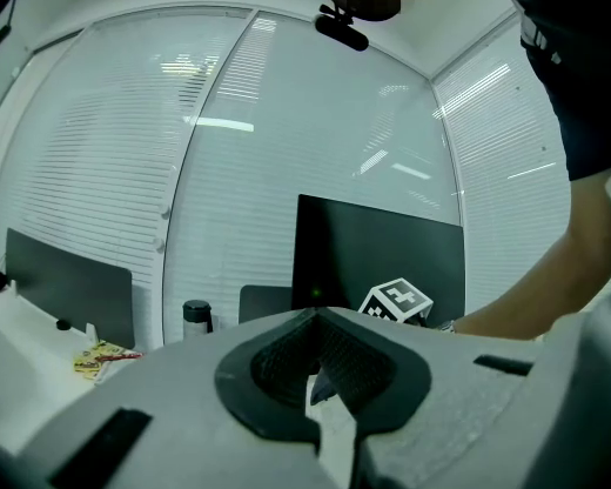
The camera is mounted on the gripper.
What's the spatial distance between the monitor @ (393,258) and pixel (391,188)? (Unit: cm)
Estimated: 37.7 centimeters.
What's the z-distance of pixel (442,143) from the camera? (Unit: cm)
77.2 centimeters or so.
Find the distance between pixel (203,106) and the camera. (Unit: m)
Depth: 0.444 meters.
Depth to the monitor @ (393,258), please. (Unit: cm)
Approximately 40.0 centimeters.
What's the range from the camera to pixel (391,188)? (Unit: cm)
It's about 64.1 centimeters away.
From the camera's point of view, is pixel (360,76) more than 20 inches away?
yes
